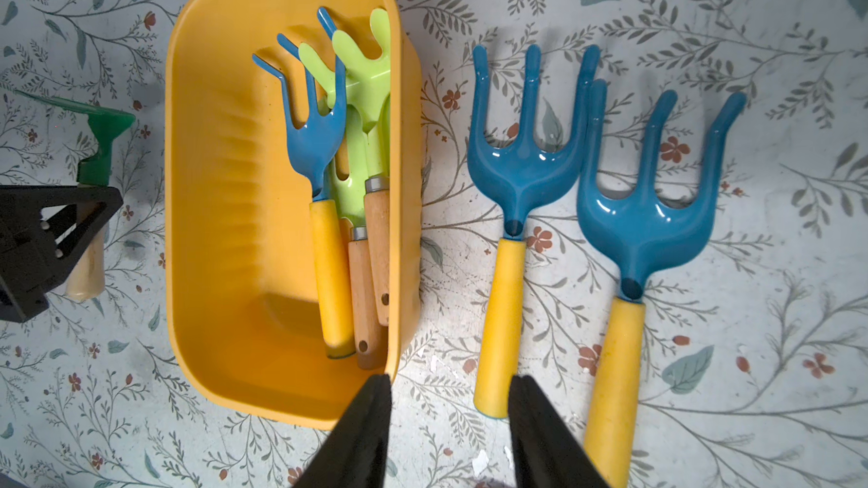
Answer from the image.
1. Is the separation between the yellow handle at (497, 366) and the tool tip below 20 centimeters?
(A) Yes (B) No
A
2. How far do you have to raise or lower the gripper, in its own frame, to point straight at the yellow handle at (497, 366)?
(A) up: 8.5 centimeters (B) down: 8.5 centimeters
B
